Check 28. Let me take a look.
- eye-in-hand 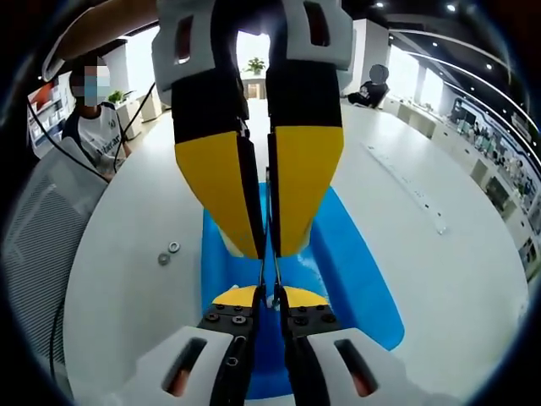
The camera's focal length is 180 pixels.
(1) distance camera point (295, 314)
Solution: 73 millimetres
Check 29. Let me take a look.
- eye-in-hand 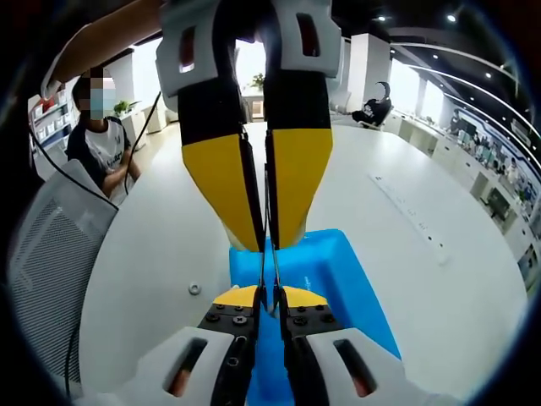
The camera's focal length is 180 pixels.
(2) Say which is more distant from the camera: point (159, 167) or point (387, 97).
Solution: Point (387, 97)
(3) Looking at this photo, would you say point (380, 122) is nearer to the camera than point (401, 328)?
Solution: No
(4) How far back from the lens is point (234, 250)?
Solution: 164 millimetres
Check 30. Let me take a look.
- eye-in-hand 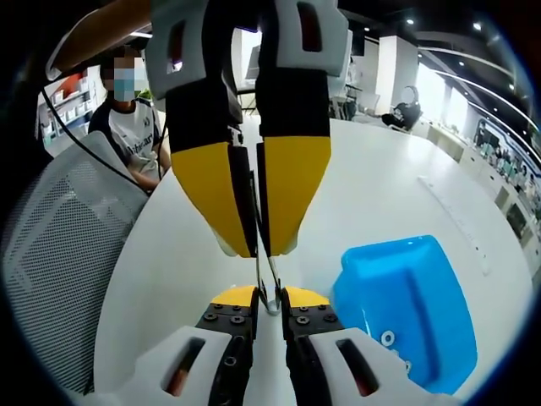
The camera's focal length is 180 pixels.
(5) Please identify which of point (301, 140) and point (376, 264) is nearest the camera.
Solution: Point (301, 140)
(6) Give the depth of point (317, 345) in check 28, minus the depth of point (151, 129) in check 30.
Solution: -584 millimetres
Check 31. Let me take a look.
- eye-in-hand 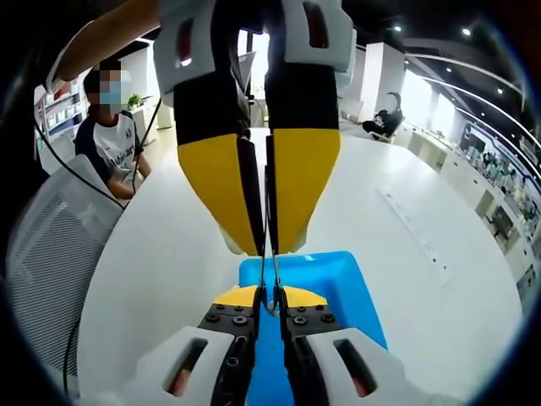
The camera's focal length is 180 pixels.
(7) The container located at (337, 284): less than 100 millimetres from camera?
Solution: No
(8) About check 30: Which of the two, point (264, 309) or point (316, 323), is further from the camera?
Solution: Point (264, 309)
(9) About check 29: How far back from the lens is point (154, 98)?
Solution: 2939 millimetres
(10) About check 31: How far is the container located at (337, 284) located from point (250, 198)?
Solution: 184 millimetres
